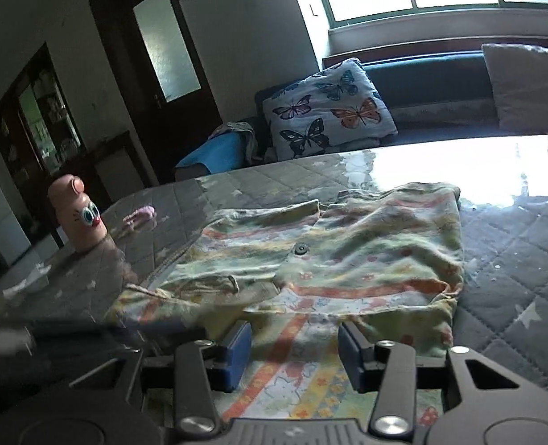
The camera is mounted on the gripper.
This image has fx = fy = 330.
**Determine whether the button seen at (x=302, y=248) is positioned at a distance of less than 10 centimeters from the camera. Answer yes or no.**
no

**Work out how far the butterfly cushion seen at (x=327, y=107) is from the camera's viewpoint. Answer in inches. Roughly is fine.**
63 inches

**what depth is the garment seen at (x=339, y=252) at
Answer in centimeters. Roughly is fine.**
32 centimeters

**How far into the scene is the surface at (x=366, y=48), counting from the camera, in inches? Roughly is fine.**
78 inches

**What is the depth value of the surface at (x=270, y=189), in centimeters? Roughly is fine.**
53 centimeters

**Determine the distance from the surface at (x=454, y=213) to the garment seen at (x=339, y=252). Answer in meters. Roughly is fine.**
0.12 meters

